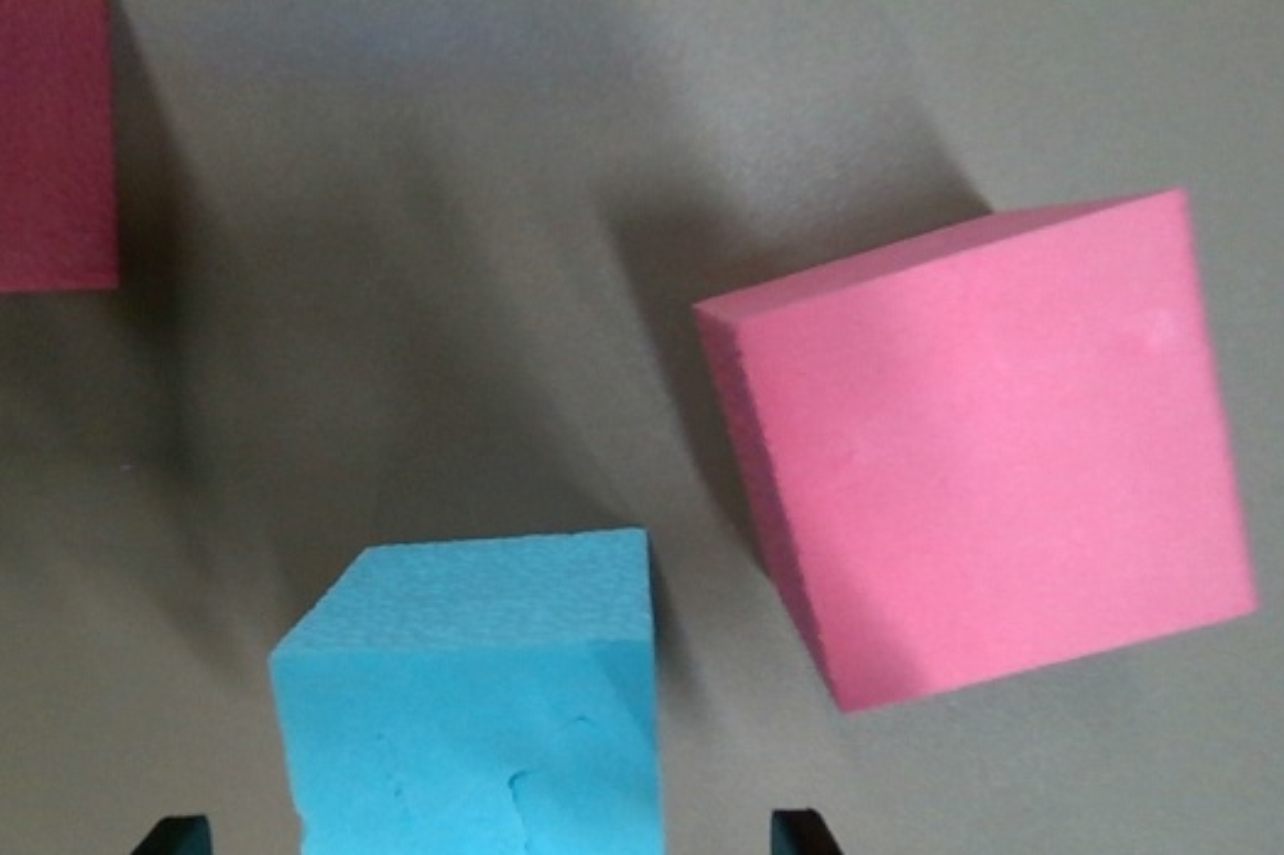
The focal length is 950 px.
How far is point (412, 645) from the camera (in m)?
0.138
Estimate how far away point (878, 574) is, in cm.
13.0
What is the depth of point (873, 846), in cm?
20.2
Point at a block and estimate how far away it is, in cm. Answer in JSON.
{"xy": [481, 755], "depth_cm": 14.0}
